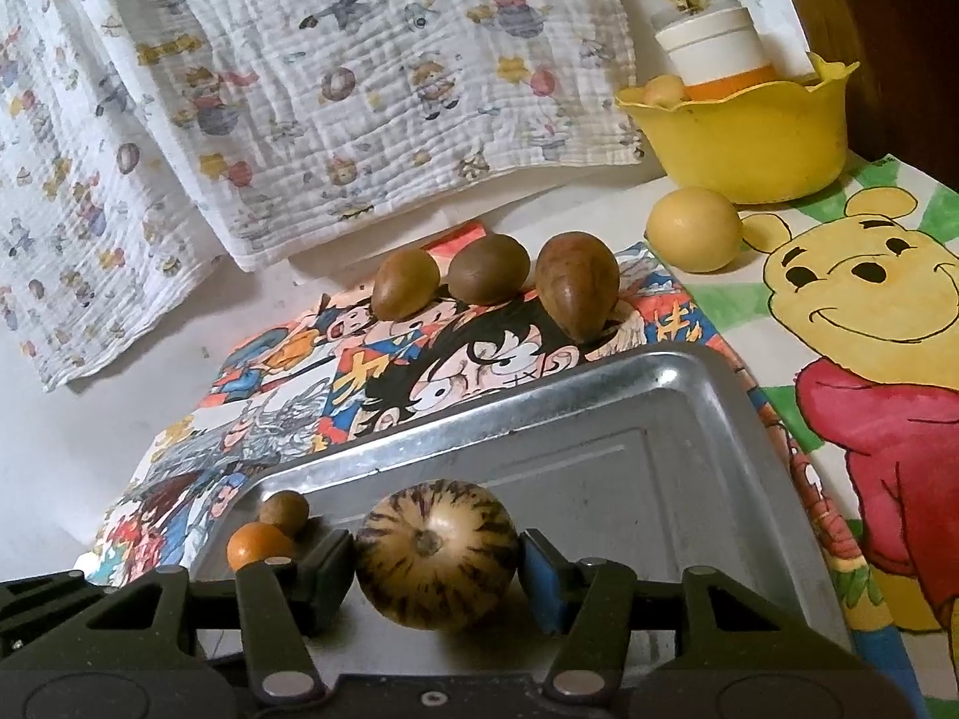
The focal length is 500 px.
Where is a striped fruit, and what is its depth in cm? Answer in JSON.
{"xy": [437, 546], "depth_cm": 12.6}
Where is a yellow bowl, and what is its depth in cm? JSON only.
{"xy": [773, 142], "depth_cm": 23.0}
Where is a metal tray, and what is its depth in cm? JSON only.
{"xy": [644, 460], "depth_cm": 18.7}
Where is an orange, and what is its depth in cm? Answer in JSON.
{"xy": [257, 540], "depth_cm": 23.1}
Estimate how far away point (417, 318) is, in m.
0.426
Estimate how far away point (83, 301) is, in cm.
57.4
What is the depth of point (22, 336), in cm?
61.8
